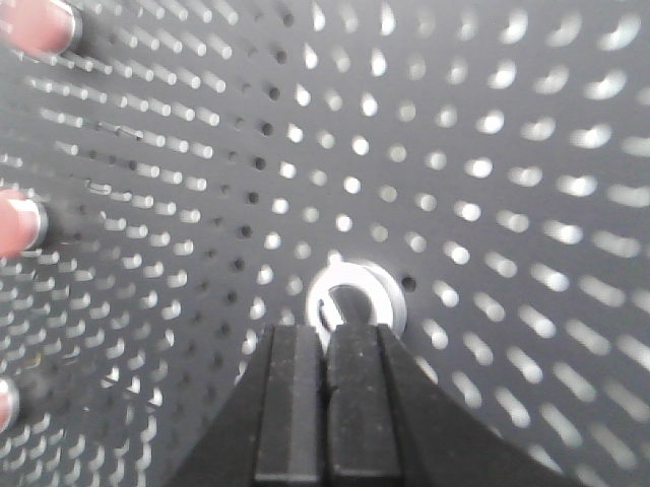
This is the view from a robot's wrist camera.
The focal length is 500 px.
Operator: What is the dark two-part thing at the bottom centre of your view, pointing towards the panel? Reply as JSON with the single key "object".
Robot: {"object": "gripper"}
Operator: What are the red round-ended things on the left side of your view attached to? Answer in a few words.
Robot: The grey perforated panel
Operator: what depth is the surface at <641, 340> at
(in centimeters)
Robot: ~17 centimetres
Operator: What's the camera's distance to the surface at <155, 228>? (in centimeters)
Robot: ~27 centimetres
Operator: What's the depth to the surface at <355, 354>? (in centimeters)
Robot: ~10 centimetres
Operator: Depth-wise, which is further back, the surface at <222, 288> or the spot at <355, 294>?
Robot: the surface at <222, 288>
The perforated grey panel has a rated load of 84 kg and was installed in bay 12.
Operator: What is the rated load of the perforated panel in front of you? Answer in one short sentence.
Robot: The panel's rated load is 84 kg.
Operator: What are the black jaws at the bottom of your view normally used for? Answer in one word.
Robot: Gripping
